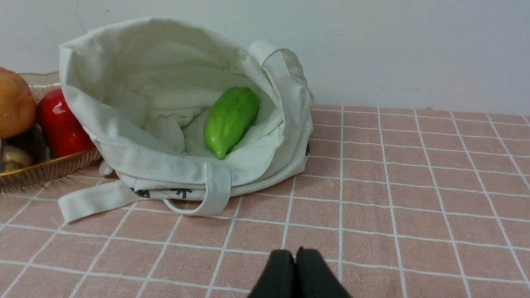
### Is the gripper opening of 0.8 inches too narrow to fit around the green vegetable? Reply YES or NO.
YES.

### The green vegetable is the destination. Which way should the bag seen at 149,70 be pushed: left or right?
Right.

